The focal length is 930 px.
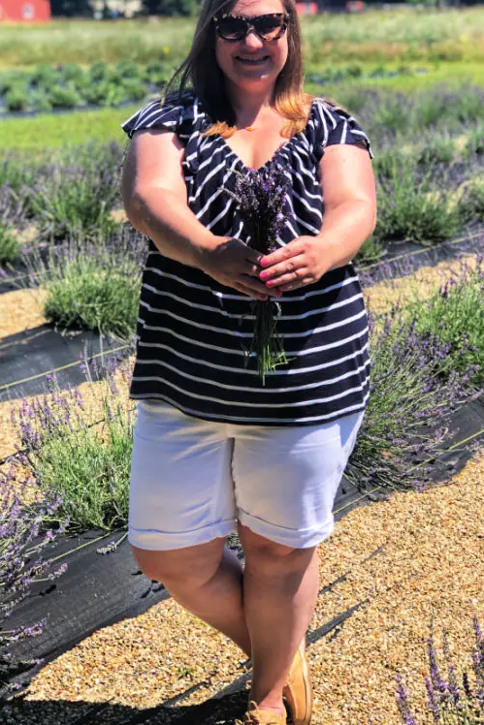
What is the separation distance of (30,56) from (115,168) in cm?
2701

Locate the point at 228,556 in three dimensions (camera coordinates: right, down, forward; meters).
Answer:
(-0.03, 0.45, 2.15)

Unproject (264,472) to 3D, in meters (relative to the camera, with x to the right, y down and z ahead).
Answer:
(0.05, 0.22, 1.88)

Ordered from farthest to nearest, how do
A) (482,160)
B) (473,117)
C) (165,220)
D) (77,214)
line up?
(473,117)
(482,160)
(77,214)
(165,220)

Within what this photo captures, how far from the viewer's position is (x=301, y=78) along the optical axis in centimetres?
204

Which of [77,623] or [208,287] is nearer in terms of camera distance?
[208,287]

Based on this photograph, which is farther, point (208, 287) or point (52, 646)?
point (52, 646)

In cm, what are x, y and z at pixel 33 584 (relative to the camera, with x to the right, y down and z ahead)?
(-60, 64, 270)

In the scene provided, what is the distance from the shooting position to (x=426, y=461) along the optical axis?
136 inches

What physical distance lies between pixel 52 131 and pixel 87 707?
12359mm

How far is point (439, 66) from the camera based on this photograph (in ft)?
80.9

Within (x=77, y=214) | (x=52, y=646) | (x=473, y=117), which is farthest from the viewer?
(x=473, y=117)

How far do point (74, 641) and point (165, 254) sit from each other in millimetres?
1265

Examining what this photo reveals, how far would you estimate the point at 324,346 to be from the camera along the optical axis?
1.84 meters

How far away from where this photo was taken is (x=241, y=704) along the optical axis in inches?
92.6

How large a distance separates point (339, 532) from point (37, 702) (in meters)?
1.15

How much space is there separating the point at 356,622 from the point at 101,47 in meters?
33.4

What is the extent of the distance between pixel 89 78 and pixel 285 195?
22257mm

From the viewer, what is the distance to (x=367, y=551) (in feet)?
9.78

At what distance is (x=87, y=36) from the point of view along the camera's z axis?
3885 centimetres

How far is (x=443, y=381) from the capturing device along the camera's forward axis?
397 centimetres

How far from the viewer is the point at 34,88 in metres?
22.2

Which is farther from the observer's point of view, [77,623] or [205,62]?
[77,623]
